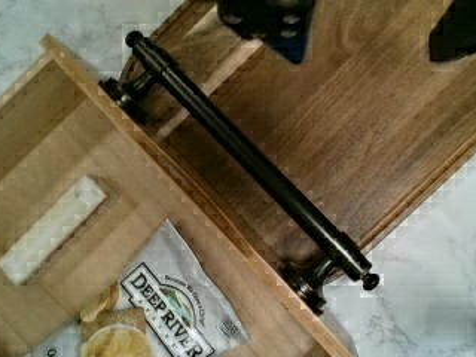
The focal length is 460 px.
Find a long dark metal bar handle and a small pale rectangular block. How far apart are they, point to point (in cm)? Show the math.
Long dark metal bar handle: pixel (249, 159), depth ≈ 38.4 cm
Small pale rectangular block: pixel (51, 229), depth ≈ 41.7 cm
Difference across the image ≈ 19.1 cm
Depth difference = 41.7 − 38.4 = 3.3 cm
Straight-line distance = √(difference across the image² + depth difference²) = √(19.1² + 3.3²) = 19.4 cm
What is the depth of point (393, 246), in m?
0.451
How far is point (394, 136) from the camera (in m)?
0.445
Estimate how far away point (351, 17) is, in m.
0.458
